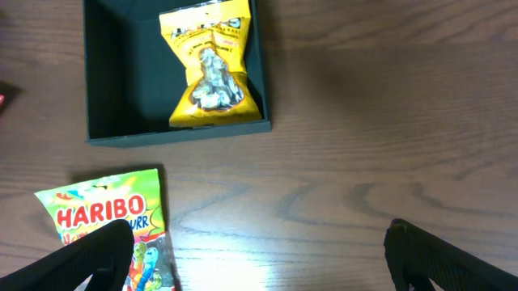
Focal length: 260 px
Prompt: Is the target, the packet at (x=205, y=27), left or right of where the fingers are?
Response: That's left.

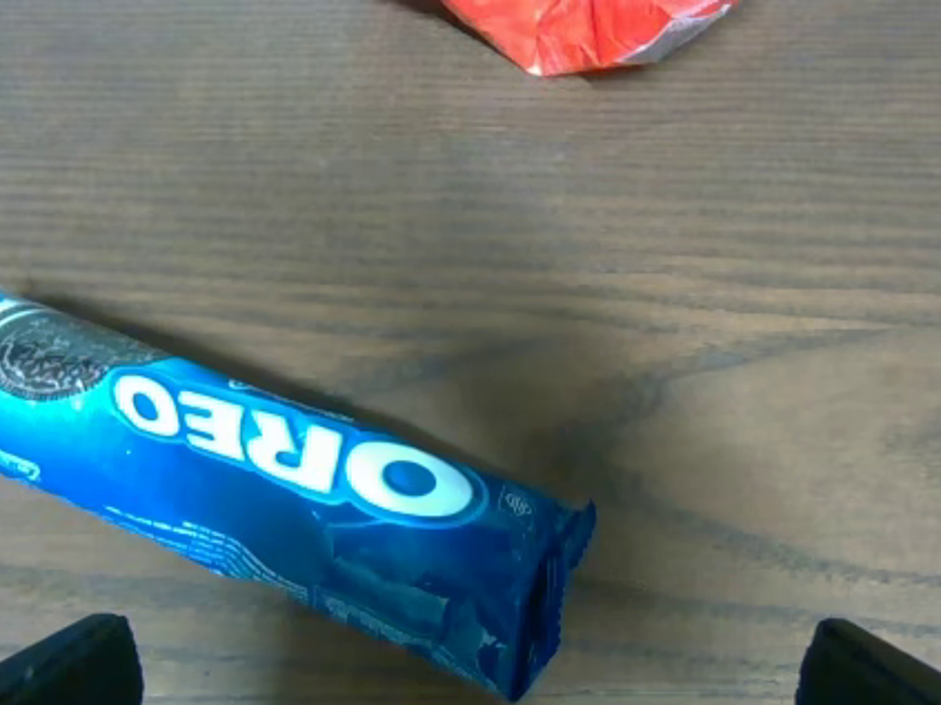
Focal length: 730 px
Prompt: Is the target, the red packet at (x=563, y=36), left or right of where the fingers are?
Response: That's right.

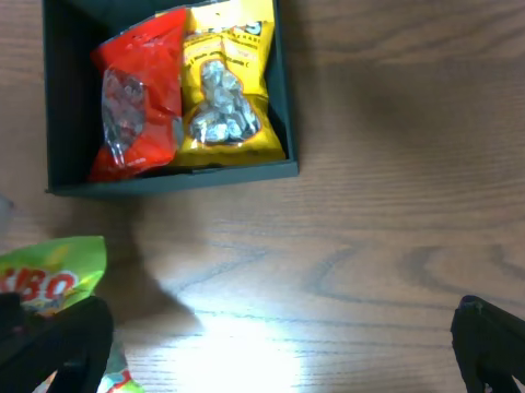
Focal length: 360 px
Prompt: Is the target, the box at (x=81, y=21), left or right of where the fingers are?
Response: That's left.

